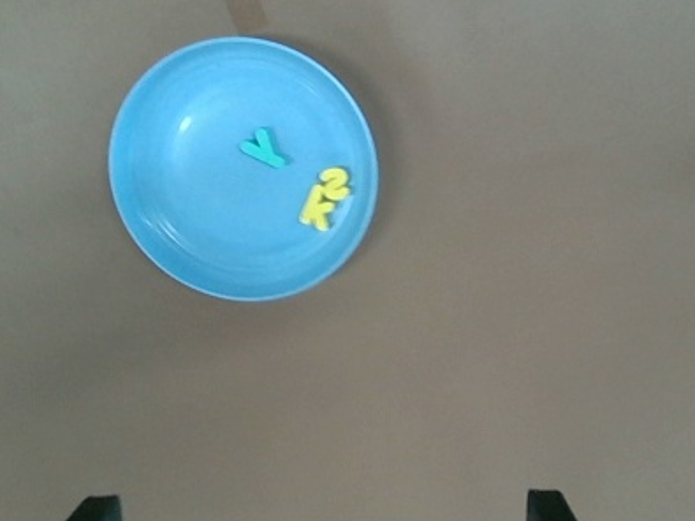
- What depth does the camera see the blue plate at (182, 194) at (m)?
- 0.533 metres
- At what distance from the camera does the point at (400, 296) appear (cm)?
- 56.2 centimetres
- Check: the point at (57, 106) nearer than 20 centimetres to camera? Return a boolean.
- false
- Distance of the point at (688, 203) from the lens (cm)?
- 53.2 centimetres
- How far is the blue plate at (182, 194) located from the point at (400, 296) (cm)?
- 19.2 centimetres
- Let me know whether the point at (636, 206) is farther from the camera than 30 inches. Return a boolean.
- false
